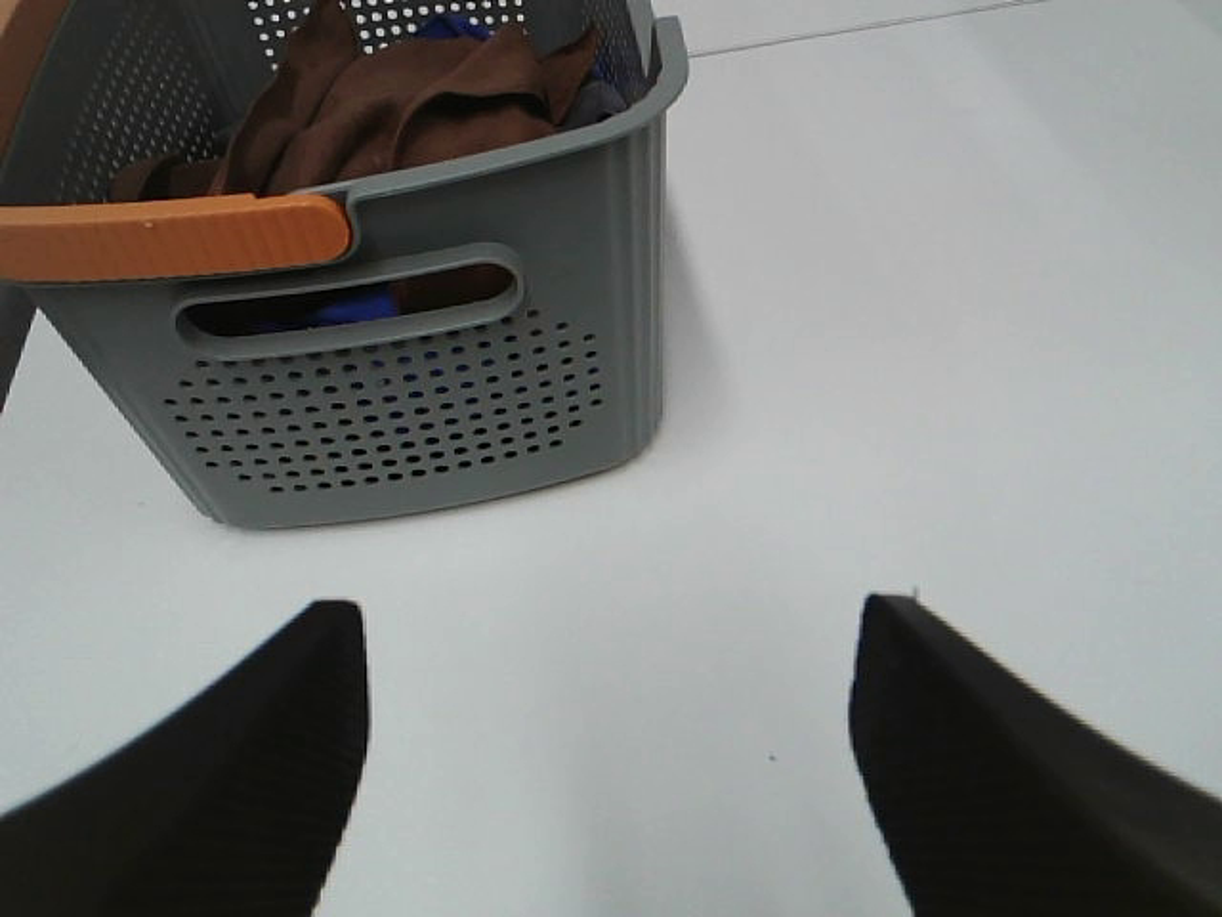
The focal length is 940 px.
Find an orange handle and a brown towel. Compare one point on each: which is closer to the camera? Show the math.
Orange handle: pixel (174, 234), depth ≈ 29.0 cm
Brown towel: pixel (442, 98), depth ≈ 41.6 cm
Comparison: 29.0 < 41.6
Closer to the camera: orange handle
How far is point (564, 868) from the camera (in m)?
0.34
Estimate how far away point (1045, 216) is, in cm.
55.6
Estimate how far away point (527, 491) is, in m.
0.45
